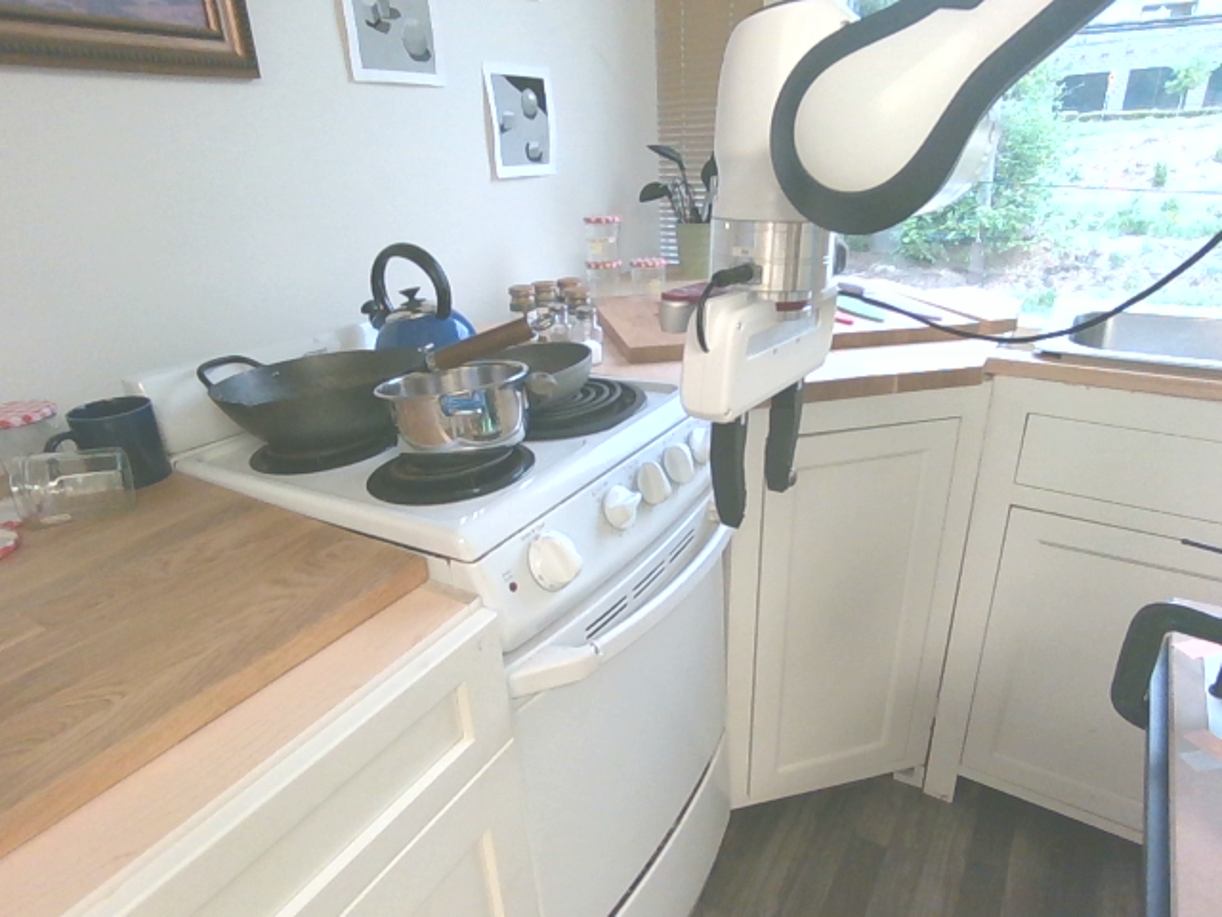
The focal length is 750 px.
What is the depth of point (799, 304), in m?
0.540
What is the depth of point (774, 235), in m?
0.506
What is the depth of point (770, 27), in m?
0.472
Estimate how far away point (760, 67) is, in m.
0.476
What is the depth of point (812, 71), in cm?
39.1
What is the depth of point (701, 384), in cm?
50.2
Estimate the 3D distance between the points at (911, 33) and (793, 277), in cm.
17.5
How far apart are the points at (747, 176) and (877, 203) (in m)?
0.133
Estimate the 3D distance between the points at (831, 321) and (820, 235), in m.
0.128
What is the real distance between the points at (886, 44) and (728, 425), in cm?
25.4
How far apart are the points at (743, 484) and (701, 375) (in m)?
0.110
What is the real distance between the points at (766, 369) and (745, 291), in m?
0.059
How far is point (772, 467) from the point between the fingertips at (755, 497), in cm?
4.2
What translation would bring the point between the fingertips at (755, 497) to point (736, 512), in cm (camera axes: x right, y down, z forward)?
-2.3, 1.0, -4.3
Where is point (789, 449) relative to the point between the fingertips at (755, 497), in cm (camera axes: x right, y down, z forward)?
3.1, -4.0, 1.3
